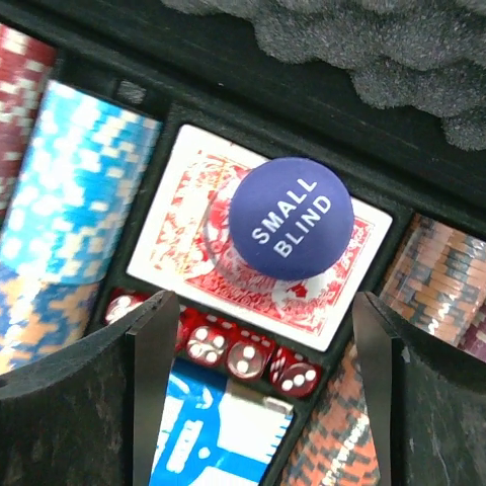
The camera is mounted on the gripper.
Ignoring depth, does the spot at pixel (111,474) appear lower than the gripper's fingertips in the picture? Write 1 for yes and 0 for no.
1
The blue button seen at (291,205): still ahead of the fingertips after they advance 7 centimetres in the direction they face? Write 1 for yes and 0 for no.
0
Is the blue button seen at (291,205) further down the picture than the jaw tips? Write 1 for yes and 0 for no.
0
